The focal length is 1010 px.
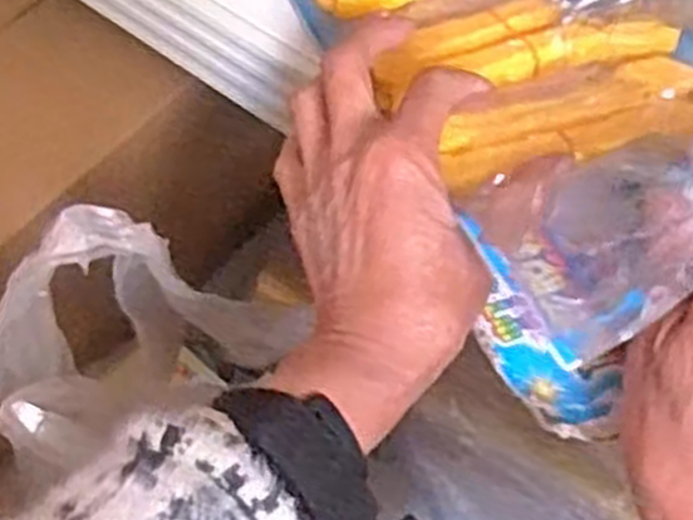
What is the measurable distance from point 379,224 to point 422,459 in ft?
0.949

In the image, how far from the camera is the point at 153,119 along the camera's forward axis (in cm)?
57.0

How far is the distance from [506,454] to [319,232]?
0.874 ft

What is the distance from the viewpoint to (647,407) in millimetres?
348

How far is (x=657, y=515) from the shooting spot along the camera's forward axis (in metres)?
0.336

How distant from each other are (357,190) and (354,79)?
0.165ft

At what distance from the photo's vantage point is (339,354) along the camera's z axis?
0.359 metres

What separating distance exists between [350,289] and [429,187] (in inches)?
1.83

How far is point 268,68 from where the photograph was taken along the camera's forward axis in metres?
0.475

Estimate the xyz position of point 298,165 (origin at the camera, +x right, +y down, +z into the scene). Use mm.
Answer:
(-20, -39, 412)

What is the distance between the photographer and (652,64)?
455 millimetres

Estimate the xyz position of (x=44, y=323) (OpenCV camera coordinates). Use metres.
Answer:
(-0.113, 0.024, 0.369)

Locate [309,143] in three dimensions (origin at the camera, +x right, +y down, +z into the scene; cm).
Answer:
(-1.5, -4.7, 40.6)

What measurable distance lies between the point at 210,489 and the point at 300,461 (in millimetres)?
33

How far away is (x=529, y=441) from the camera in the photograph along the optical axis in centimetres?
61.0

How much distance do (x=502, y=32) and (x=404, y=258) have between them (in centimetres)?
13.8

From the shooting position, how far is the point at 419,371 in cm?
36.6

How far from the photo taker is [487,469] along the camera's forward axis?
2.019 ft
